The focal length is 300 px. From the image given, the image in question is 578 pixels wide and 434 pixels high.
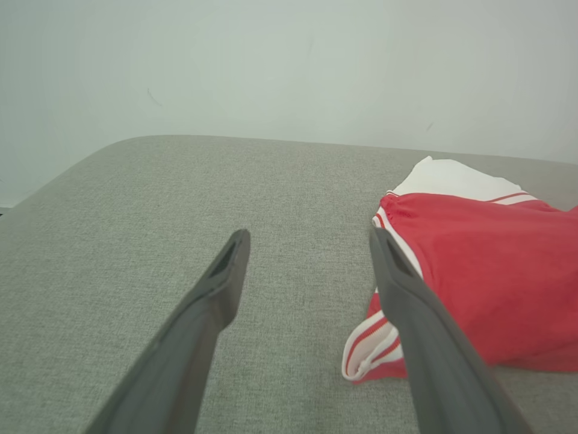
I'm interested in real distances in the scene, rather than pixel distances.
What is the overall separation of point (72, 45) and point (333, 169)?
597 mm

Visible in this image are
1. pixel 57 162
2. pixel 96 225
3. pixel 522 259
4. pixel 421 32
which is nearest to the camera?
pixel 522 259

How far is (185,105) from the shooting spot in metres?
0.636

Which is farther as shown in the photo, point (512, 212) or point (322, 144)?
point (322, 144)

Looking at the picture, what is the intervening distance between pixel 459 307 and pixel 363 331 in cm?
6.0

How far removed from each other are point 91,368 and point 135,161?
293mm

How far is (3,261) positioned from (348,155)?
1.279 ft

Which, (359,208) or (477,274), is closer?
(477,274)

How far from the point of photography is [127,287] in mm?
219

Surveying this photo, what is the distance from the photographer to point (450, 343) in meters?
0.062

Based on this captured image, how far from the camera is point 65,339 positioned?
0.189 metres

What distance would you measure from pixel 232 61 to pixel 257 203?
0.416 meters

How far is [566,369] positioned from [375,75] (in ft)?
1.844

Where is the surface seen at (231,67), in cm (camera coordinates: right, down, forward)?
(-11.2, -29.5, 59.3)

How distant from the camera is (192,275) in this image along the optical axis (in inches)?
8.91

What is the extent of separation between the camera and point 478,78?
0.564 m

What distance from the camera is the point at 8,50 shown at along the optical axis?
601mm

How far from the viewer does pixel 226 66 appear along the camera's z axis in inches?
23.33

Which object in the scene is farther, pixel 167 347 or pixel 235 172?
pixel 235 172

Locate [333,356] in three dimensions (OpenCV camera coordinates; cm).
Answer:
(2.8, 8.8, 17.9)

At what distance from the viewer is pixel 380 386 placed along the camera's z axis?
16.5cm

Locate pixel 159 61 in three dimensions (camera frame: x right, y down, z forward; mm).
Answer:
(-254, -307, 597)

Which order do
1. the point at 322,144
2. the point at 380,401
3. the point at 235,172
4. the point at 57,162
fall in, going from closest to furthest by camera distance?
1. the point at 380,401
2. the point at 235,172
3. the point at 322,144
4. the point at 57,162
